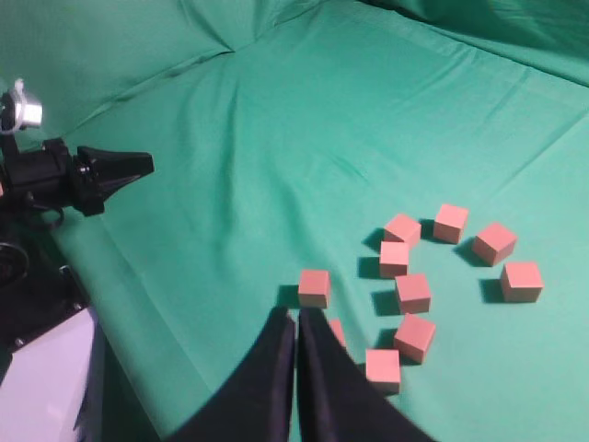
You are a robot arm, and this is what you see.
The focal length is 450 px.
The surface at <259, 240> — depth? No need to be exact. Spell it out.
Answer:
Five hundred sixty-eight millimetres
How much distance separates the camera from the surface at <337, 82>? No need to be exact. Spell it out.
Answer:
Eight hundred four millimetres
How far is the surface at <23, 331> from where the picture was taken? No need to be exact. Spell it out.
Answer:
Five hundred seventeen millimetres
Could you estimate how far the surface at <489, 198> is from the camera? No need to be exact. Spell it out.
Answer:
Five hundred fifty-nine millimetres
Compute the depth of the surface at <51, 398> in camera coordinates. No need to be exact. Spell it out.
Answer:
Four hundred eighty-four millimetres
